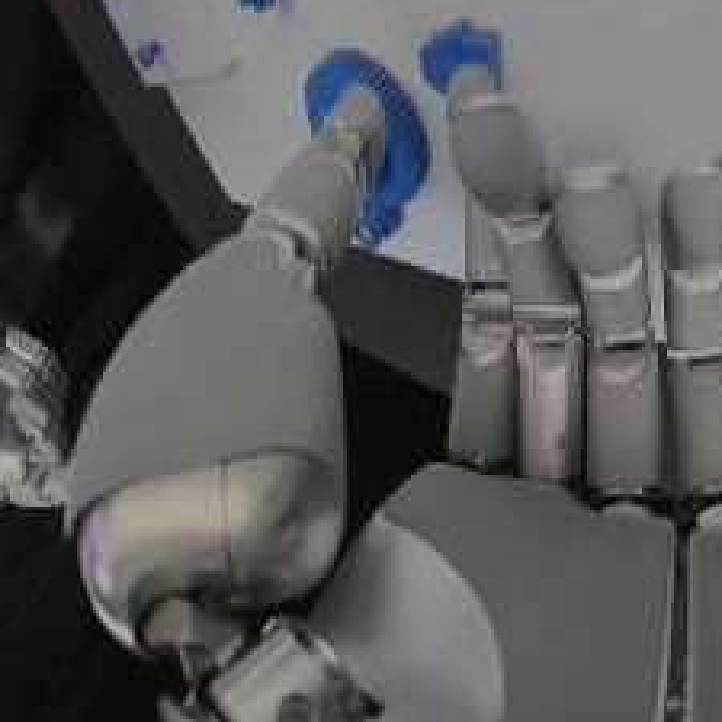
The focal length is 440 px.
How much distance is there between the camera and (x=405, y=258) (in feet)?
0.811

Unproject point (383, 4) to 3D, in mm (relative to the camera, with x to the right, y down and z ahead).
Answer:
(5, -96, 127)

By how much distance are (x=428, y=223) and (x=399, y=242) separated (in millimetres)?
36

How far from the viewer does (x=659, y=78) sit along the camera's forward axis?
0.085 meters

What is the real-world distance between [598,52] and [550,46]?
0.048 feet

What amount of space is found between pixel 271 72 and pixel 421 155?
3.90 inches

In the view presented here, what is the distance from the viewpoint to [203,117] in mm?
306

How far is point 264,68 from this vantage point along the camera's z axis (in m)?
0.205

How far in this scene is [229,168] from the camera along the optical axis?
1.121ft

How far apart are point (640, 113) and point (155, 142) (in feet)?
1.770

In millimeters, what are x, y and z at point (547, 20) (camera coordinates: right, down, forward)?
(50, -73, 95)

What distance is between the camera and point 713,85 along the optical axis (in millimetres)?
75

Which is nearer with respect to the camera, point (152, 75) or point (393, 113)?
point (393, 113)

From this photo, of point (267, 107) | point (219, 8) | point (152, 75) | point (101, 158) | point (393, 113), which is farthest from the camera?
point (101, 158)

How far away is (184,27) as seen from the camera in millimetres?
206

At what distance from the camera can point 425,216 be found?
0.669 feet

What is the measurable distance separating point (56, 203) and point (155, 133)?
623 millimetres

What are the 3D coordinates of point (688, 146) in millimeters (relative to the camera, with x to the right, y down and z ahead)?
(92, -44, 92)

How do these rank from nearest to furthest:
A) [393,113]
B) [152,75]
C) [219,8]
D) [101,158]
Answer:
[393,113] < [219,8] < [152,75] < [101,158]

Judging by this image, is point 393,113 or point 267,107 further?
point 267,107

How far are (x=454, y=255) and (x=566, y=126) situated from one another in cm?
9.9

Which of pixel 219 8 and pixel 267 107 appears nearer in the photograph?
pixel 219 8

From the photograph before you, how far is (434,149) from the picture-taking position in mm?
163
